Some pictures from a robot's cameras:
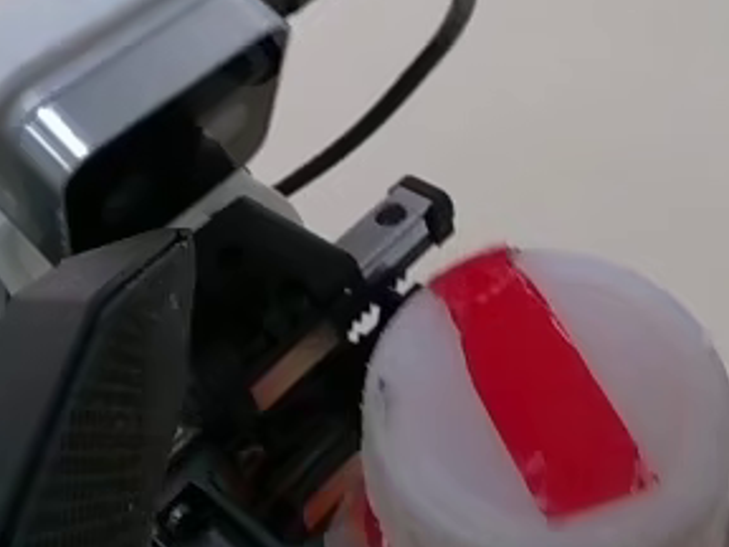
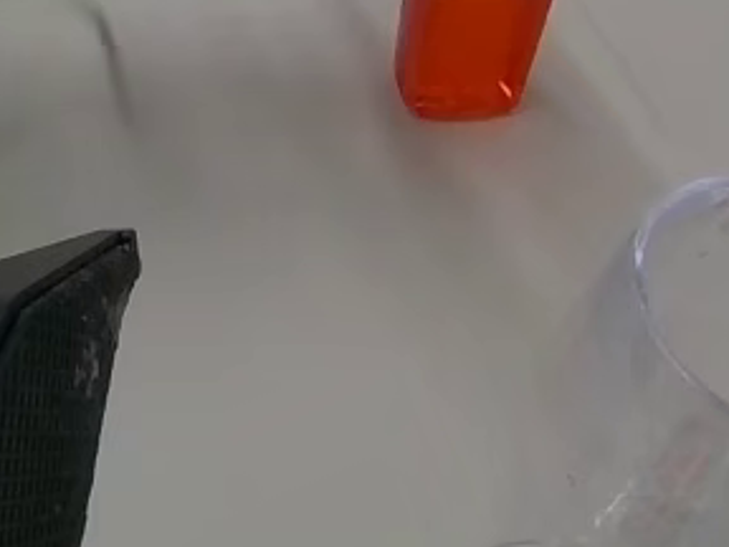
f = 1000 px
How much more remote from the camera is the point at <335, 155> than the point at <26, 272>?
By about 329 millimetres.
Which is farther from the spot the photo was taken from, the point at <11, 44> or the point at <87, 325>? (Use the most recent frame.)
The more distant is the point at <11, 44>.
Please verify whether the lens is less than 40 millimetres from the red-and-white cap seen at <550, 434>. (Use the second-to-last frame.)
no
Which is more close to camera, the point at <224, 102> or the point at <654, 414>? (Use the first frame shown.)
Closer: the point at <654, 414>
